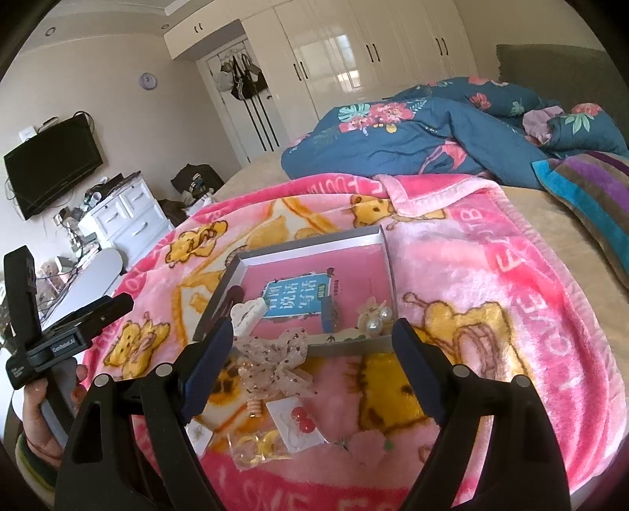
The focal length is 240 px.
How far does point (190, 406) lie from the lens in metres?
0.06

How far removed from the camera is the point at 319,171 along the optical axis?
64.6 centimetres

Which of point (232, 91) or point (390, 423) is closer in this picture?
point (390, 423)

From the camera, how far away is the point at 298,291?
1.313 ft

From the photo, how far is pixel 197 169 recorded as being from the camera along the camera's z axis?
210.6 cm

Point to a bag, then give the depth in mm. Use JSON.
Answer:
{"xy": [256, 446], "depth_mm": 204}

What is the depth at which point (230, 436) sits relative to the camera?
22.5 cm

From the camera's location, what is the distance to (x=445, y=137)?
50.5cm

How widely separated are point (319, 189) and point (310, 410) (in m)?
0.52

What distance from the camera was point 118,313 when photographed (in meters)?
0.16

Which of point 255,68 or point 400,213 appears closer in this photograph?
point 400,213

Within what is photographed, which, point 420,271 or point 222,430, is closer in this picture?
point 222,430

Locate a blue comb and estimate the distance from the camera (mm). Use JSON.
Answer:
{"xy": [327, 313], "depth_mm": 322}

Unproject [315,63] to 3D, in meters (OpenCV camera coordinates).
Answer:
(0.030, -2.056, 1.933)

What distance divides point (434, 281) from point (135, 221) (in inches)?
67.05

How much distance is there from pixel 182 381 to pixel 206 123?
339.9 centimetres

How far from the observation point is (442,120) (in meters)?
0.47

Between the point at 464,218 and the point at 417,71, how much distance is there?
248.8cm

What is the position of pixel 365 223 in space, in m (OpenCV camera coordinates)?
(0.112, -0.073, 0.498)
